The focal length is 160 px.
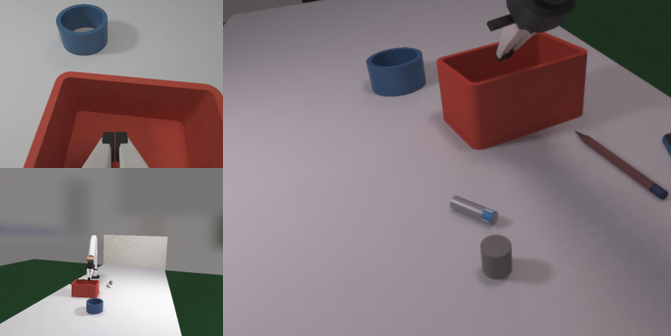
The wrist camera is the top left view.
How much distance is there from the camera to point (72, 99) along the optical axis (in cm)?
20.6

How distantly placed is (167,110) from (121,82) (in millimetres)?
82

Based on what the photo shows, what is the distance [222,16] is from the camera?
1.239ft

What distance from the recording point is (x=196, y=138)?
0.19 meters

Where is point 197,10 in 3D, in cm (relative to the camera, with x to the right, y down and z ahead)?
(20.7, -17.6, 39.1)

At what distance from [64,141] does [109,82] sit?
0.09 m

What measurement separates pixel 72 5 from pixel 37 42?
144 mm

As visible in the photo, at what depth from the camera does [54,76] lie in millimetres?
277

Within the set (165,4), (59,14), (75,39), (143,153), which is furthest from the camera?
(165,4)

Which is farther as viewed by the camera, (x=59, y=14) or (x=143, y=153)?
(x=59, y=14)

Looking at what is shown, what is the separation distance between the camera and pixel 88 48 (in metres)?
0.29

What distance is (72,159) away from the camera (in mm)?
202

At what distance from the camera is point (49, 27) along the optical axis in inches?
13.82

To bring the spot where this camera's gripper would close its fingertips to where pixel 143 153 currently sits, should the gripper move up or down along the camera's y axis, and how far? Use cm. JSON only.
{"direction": "down", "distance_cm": 4.6}

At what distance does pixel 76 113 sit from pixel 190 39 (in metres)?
0.27

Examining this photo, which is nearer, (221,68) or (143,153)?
(143,153)

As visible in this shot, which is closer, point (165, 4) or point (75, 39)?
point (75, 39)

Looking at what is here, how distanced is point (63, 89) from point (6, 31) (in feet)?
0.88

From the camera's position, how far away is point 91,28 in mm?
350

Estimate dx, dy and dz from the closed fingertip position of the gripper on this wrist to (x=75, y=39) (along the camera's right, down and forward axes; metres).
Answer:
(-0.063, -0.118, 0.145)

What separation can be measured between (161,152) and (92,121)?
99 millimetres

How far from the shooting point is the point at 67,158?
0.665ft

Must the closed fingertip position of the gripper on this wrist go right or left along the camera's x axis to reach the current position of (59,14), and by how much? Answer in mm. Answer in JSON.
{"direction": "left", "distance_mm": 99}

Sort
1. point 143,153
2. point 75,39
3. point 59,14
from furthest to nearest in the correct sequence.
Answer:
point 59,14 > point 75,39 > point 143,153

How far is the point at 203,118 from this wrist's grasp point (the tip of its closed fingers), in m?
0.11

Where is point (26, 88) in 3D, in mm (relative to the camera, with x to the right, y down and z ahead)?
(-139, 7, 264)

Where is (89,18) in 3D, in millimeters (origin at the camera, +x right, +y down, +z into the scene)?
(-45, -134, 333)
